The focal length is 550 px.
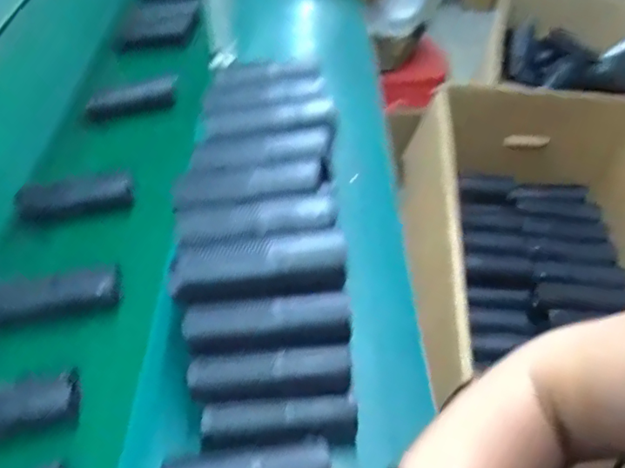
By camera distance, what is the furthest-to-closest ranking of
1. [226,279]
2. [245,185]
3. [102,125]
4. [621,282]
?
[102,125], [621,282], [245,185], [226,279]

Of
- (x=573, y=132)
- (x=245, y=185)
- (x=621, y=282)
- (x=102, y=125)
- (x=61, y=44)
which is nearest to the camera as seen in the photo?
(x=245, y=185)

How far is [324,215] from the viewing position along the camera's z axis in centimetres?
59.2

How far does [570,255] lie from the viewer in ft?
3.44

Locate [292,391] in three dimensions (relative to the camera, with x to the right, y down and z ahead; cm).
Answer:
(-2.1, 16.3, 57.3)

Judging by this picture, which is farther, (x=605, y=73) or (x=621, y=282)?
(x=605, y=73)

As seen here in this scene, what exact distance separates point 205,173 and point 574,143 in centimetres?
94.8

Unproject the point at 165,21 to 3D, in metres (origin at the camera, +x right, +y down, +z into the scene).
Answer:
(-0.386, -0.561, 1.450)

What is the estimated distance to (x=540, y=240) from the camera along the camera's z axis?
1080mm

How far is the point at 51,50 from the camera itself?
154.3 cm

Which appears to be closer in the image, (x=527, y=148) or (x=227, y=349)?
(x=227, y=349)

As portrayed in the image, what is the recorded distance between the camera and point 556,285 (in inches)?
39.54

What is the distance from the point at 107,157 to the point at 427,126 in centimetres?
64.8

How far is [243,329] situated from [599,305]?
0.70 m

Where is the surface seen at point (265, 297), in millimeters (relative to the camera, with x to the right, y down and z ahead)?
(-46, 62, 545)

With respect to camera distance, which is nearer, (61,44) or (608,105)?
(608,105)

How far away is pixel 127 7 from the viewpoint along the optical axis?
4.846ft

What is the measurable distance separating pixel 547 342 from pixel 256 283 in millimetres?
279

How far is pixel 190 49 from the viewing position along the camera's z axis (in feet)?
4.47

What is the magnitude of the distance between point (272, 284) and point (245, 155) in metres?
0.17

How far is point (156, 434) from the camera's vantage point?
59.7 cm

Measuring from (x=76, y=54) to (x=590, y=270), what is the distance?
1.42 m

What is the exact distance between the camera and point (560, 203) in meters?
1.14
